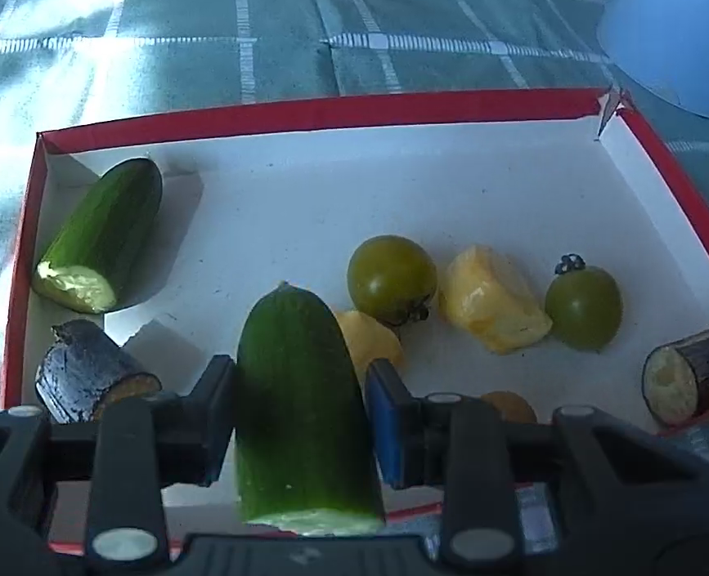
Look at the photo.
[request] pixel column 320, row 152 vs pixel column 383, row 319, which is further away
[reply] Pixel column 320, row 152
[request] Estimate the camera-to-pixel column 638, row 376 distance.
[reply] 251 millimetres
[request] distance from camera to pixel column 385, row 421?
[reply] 113 millimetres
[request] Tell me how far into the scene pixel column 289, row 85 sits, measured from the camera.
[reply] 345 millimetres
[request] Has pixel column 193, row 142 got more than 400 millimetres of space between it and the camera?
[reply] No
